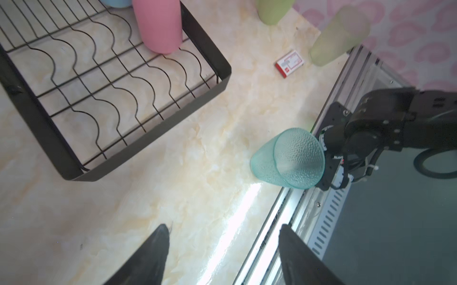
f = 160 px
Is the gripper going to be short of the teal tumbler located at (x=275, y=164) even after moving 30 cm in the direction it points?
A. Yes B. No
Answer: B
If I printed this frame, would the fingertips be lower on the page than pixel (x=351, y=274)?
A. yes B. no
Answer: B
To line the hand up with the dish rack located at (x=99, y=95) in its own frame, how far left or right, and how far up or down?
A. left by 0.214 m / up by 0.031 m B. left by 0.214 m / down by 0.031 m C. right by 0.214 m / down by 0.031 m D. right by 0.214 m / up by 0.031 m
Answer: A
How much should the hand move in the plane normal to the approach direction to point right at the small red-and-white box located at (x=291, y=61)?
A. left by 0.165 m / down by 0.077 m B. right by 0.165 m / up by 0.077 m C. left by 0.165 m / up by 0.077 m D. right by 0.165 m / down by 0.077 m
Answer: B
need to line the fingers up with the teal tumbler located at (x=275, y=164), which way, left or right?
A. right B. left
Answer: A
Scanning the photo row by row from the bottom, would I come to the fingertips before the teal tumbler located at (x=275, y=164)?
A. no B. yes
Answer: B
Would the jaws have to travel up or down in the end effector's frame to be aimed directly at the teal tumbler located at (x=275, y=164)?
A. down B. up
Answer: A
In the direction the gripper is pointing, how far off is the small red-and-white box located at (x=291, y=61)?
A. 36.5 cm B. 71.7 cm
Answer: A
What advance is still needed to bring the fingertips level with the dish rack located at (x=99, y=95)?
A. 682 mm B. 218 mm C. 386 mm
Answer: B
